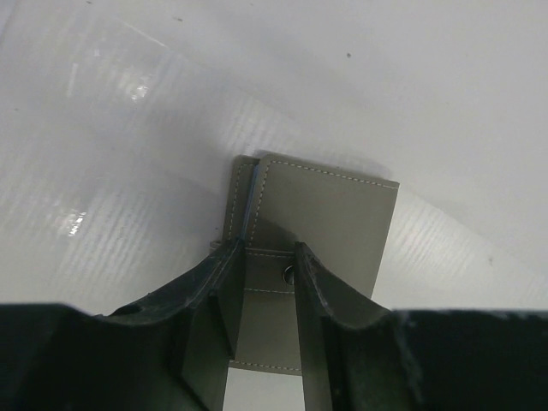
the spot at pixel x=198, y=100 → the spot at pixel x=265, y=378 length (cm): 14.9
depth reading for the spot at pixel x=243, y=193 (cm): 15.5
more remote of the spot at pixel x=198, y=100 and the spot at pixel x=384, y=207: spot at pixel x=384, y=207
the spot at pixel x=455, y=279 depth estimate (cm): 19.9
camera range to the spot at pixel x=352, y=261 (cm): 17.3
